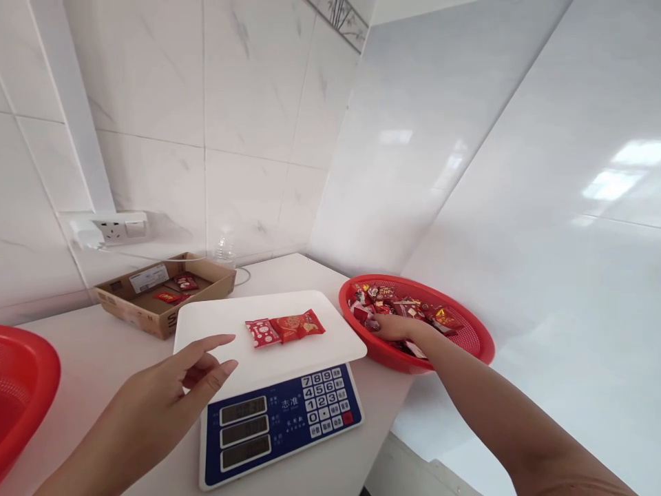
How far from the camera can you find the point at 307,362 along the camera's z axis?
329mm

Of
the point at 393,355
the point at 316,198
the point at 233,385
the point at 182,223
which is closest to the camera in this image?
the point at 233,385

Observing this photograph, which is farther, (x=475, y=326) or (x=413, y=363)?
(x=475, y=326)

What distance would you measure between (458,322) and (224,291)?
58.0 centimetres

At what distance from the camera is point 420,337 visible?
363mm

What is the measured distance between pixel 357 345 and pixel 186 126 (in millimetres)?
638

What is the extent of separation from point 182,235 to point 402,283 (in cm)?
61.9

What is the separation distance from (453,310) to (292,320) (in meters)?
0.435

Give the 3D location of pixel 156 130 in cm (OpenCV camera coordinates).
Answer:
(-31.8, -28.4, 37.4)

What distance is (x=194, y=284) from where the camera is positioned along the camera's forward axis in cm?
53.8

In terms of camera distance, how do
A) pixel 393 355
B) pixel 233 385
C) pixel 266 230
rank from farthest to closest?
1. pixel 266 230
2. pixel 393 355
3. pixel 233 385

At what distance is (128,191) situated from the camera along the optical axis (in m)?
0.395

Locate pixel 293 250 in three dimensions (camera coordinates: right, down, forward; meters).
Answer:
(-0.158, 0.016, 0.907)

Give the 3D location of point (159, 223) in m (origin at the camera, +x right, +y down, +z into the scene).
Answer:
(-0.388, -0.074, 0.464)

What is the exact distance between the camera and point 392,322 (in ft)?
1.327

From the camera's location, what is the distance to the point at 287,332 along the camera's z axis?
37.2 centimetres

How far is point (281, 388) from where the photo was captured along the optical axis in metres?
0.314

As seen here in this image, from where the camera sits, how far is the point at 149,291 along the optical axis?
1.605 feet

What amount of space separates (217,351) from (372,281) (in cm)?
43.7

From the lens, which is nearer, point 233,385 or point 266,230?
point 233,385

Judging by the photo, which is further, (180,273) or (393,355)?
(180,273)

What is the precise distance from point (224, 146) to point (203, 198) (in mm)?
166

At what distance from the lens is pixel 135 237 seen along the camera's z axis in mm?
424
